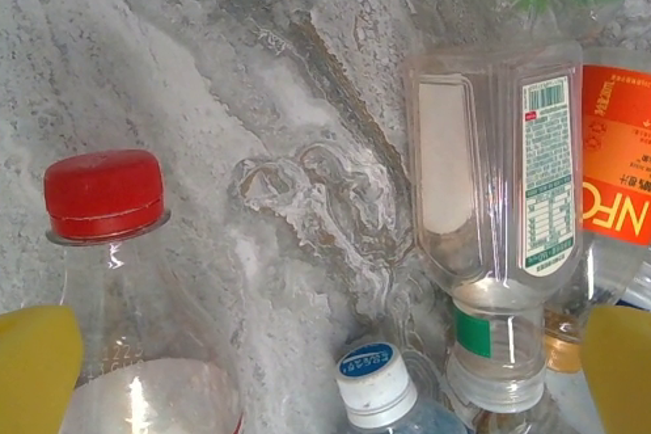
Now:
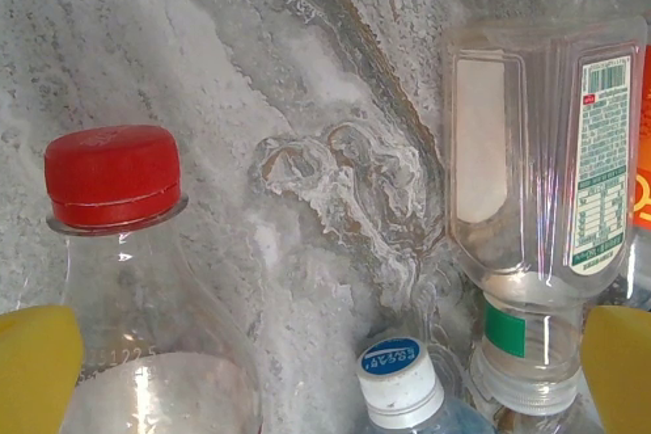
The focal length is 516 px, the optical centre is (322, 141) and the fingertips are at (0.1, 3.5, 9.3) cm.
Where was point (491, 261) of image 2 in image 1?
[461, 270]
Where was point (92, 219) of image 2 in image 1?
[86, 231]
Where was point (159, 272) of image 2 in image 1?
[147, 282]
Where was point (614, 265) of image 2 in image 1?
[569, 267]
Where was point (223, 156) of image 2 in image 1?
[204, 177]
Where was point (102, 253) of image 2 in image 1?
[95, 263]
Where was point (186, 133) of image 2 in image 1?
[170, 156]
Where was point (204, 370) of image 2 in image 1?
[190, 374]
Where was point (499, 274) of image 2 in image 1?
[467, 281]
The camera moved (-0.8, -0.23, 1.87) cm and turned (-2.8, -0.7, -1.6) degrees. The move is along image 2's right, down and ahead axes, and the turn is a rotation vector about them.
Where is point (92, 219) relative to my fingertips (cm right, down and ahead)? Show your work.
Match in image 1: (86, 231)
Lens distortion: small
With the camera's turn undone = (86, 231) rotated by (2.8, 0.7, 1.6) degrees = (93, 198)
Parallax in y = 198 − 219 = -21 px
Pixels from centre = 198 − 141 = 57 px
Depth = (focal length × move down − pixels from centre × move ahead) ÷ parallax = (516 × (-0.23) − 57 × 1.87) ÷ (-21) = (-118.68 − 106.59) ÷ (-21) = -225.27 ÷ (-21) = 10.7 cm
Right of the camera = (x − centre x) × depth ÷ focal length = (92 − 322) × 10.7 ÷ 516 = -4.8 cm
Down from the camera = (y − centre y) × depth ÷ focal length = (219 − 141) × 10.7 ÷ 516 = 1.6 cm
From the fingertips = (right, down, depth) − fingertips = (-4.8, 1.6, 10.7) − (0.1, 3.5, 9.3) = (-4.9, -1.9, 1.4) cm
Between the fingers? no
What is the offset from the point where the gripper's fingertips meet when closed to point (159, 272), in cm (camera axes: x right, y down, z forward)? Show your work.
Match in image 1: (147, 282)
Lens distortion: small
With the camera's turn undone = (147, 282) rotated by (2.8, 0.7, 1.6) degrees = (153, 250)
Parallax in y = 250 − 272 = -22 px
Pixels from centre = 250 − 141 = 109 px
Depth = (focal length × move down − pixels from centre × move ahead) ÷ parallax = (516 × (-0.23) − 109 × 1.87) ÷ (-22) = (-118.68 − 203.83) ÷ (-22) = -322.51 ÷ (-22) = 14.7 cm
Right of the camera = (x − centre x) × depth ÷ focal length = (159 − 322) × 14.7 ÷ 516 = -4.6 cm
Down from the camera = (y − centre y) × depth ÷ focal length = (272 − 141) × 14.7 ÷ 516 = 3.7 cm
From the fingertips = (right, down, depth) − fingertips = (-4.6, 3.7, 14.7) − (0.1, 3.5, 9.3) = (-4.7, 0.2, 5.4) cm
Between the fingers? no
